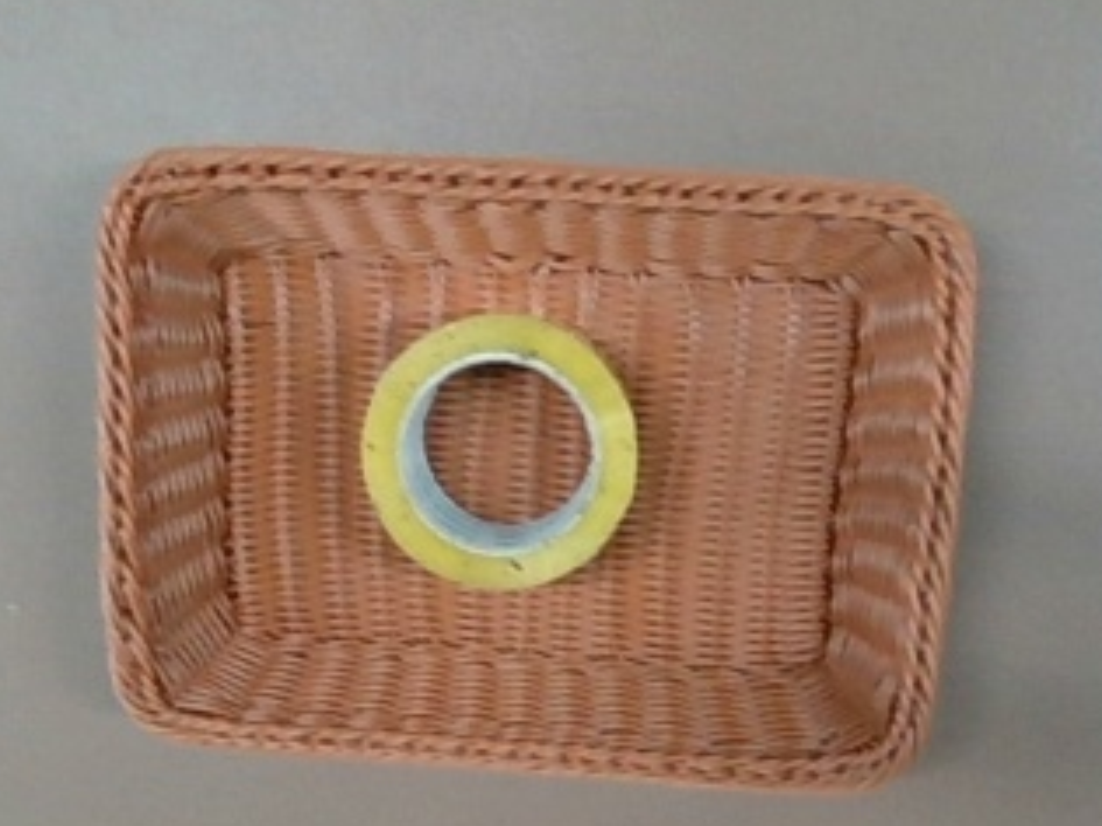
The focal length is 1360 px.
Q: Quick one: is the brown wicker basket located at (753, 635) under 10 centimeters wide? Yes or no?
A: no
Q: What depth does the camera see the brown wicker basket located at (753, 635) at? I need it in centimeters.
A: 61.5 centimeters
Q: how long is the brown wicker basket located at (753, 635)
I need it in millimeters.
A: 344 millimeters
